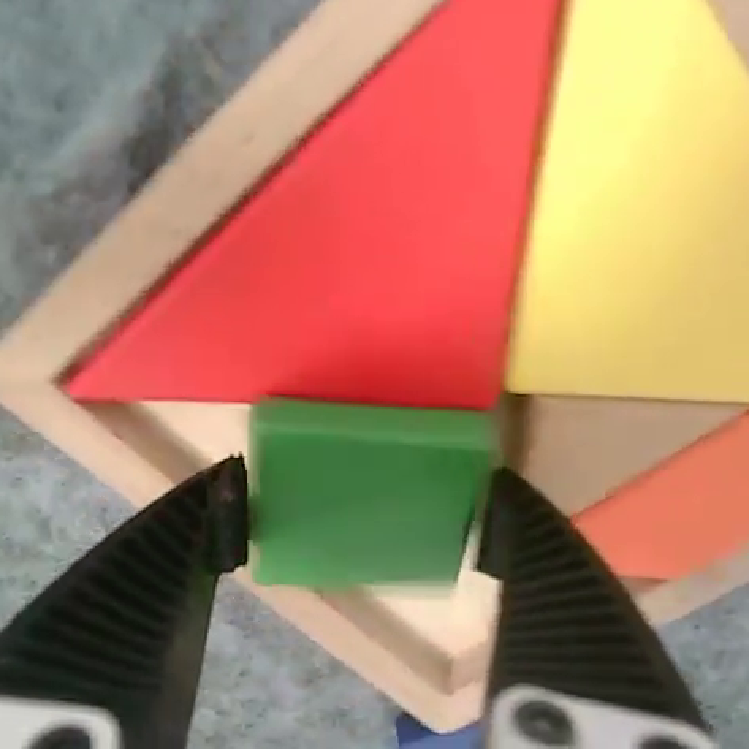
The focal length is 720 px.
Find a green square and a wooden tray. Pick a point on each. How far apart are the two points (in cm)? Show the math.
Green square: at (361, 494), depth ≈ 11.8 cm
Wooden tray: at (200, 171), depth ≈ 10.4 cm
Gap in the image plane ≈ 5.5 cm
Depth gap = 11.8 − 10.4 = 1.4 cm
Distance = √(gap in the image plane² + depth gap²) = √(5.5² + 1.4²) = 5.7 cm
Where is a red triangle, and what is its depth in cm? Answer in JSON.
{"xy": [361, 257], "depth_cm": 10.7}
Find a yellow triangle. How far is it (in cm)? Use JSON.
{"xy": [631, 225], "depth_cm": 10.3}
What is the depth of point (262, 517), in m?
0.119
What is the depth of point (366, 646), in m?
0.145
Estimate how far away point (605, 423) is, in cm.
11.9
